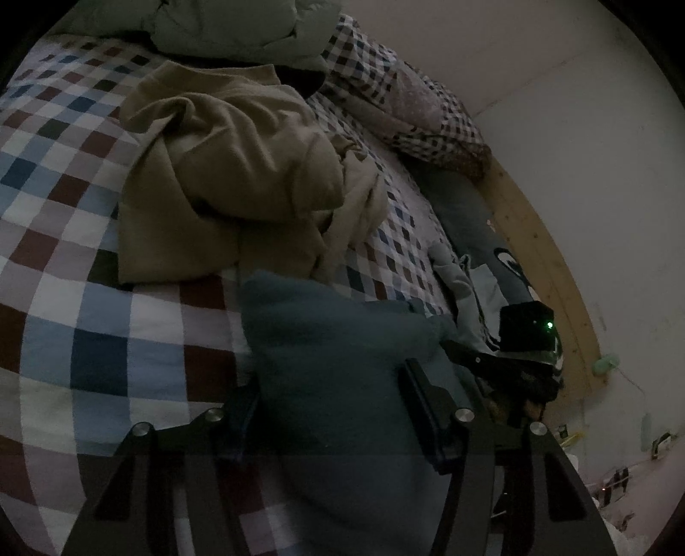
[request] From the camera's point of view, how much farther is the pale garment at pixel (463, 291) than the teal garment at pixel (334, 342)?
[reply] 34.9 cm.
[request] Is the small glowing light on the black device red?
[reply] No, the small glowing light on the black device is green.
[request] What depth does the camera see the crumpled tan garment at pixel (240, 170) at?
[reply] 10.7 cm.
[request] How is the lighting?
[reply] Dim and dark
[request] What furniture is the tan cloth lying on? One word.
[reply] Bed
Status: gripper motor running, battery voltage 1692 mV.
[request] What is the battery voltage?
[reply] The battery voltage is 1692 mV.
